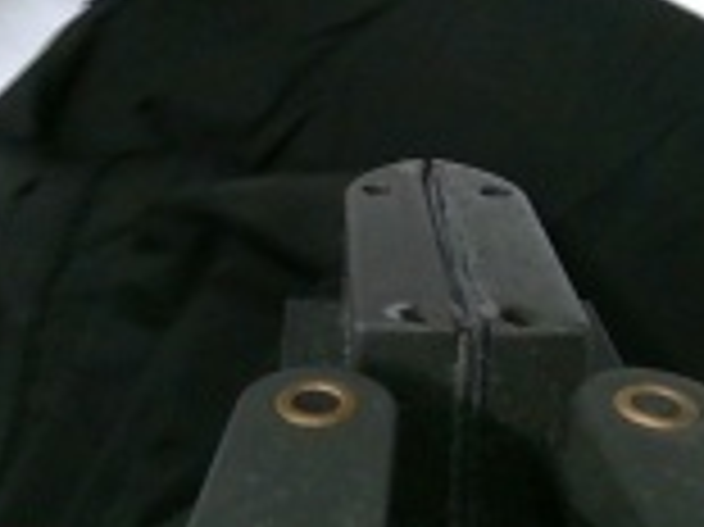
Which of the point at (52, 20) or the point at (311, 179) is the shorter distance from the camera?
the point at (311, 179)
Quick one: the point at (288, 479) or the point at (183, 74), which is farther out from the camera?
the point at (183, 74)
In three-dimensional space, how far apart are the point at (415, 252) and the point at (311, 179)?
~0.106 m
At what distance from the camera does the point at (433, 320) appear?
~0.080 m
